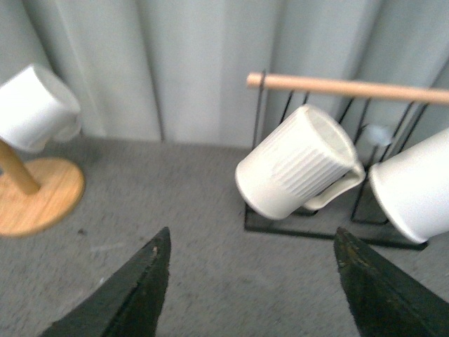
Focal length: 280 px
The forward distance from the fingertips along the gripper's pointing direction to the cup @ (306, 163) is 14 centimeters.
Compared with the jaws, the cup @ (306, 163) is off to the right.
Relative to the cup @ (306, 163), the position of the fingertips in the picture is lower.
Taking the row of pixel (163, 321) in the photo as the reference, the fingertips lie above it.
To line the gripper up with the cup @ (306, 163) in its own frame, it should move 6 centimeters right and 5 centimeters down.
